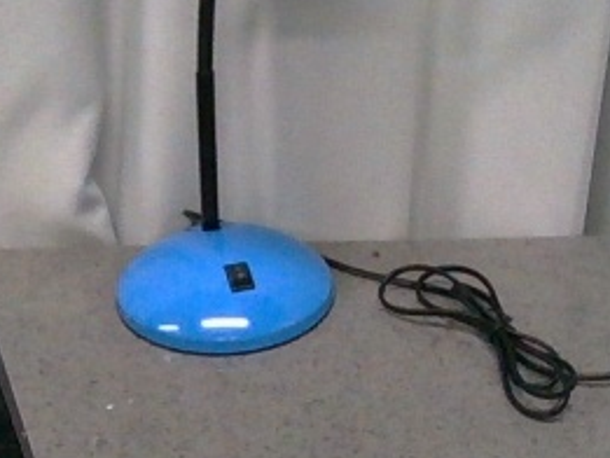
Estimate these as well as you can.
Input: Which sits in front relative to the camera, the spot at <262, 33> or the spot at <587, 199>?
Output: The spot at <262, 33>.
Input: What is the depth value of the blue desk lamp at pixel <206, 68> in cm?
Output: Approximately 60.5cm.
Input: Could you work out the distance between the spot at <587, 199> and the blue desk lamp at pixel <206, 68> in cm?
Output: Approximately 32.6cm.
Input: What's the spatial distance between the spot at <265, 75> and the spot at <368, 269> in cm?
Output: Approximately 15.8cm.
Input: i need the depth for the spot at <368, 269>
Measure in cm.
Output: Approximately 68.5cm.
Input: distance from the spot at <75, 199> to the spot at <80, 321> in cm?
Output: Approximately 10.8cm.
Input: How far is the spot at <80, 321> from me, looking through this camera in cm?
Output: Approximately 61.9cm.
